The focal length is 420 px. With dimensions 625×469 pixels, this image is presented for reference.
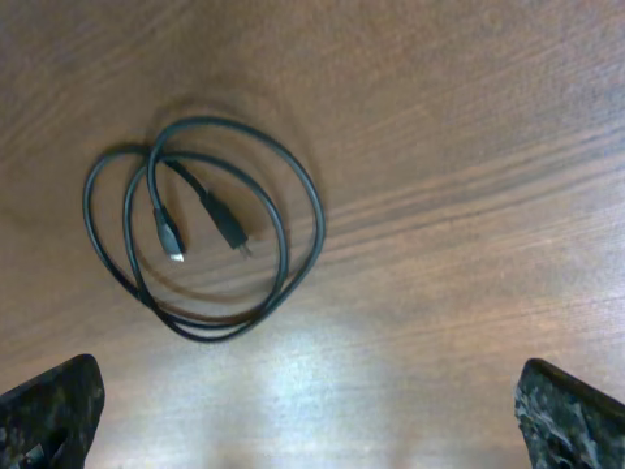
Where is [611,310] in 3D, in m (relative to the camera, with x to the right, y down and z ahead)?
(0.169, 0.043, 0.238)

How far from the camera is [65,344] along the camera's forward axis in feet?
1.434

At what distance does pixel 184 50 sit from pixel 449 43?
0.500 ft

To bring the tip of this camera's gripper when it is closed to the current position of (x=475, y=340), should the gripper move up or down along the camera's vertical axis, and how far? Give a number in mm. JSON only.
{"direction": "down", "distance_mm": 34}

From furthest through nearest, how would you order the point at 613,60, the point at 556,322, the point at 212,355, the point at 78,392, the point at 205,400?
the point at 205,400, the point at 212,355, the point at 556,322, the point at 613,60, the point at 78,392

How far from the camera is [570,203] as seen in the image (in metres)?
0.220

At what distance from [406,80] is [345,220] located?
0.298ft

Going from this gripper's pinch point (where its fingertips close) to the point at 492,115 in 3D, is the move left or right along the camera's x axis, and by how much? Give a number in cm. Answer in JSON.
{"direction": "right", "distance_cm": 9.2}

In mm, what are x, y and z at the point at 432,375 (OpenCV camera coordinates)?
(85, 100, 299)

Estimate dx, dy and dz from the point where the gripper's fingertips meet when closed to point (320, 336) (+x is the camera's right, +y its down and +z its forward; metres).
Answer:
(0.007, 0.042, 0.222)

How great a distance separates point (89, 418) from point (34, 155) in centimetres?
31.4

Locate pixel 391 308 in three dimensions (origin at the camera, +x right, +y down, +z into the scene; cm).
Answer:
(5.3, 4.9, 28.5)

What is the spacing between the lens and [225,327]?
346 mm

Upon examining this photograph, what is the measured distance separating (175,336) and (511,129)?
0.308 meters

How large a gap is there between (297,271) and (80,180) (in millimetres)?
187

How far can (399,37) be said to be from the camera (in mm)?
212

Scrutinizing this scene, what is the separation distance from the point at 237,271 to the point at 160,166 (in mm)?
93

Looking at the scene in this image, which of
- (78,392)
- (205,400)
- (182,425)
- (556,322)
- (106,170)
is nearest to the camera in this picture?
(78,392)

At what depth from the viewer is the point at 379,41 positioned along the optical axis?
215mm

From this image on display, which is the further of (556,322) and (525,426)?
(556,322)

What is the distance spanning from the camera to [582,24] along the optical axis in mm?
186

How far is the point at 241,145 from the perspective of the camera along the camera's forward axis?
0.878ft

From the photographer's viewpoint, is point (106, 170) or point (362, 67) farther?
point (106, 170)

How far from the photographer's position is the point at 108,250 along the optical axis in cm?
35.1

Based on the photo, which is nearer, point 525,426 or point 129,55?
point 525,426

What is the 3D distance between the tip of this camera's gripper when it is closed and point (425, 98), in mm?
174

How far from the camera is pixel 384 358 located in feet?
1.005
